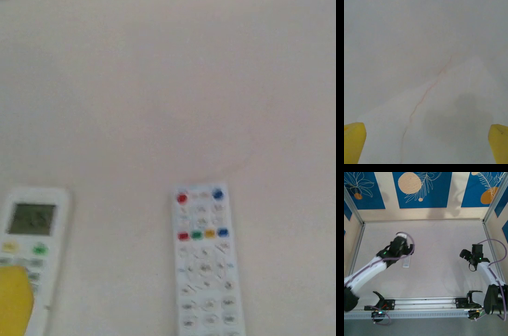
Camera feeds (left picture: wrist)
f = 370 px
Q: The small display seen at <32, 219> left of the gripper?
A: yes
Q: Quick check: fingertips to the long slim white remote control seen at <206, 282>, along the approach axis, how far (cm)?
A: The gripper's remaining advance to be level with the long slim white remote control seen at <206, 282> is 14.5cm.
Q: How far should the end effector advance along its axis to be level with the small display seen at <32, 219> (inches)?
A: The small display seen at <32, 219> lies ahead of the gripper tips, along the gripper axis, by 7.4in.
